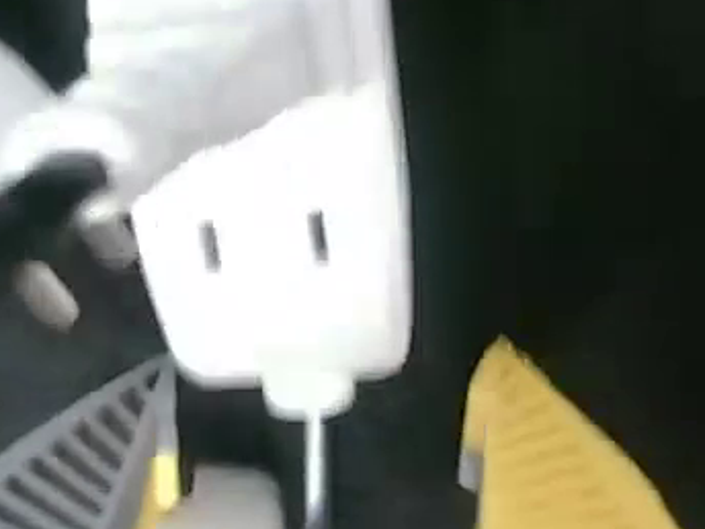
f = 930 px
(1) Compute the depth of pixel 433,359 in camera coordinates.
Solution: 13.0 cm.
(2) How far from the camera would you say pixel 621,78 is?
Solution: 11.5 cm.
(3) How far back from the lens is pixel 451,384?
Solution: 13.2 cm.
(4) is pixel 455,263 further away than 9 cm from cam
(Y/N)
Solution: Y.
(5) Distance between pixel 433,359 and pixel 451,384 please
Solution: 0.5 cm.
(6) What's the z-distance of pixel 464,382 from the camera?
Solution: 13.2 cm.
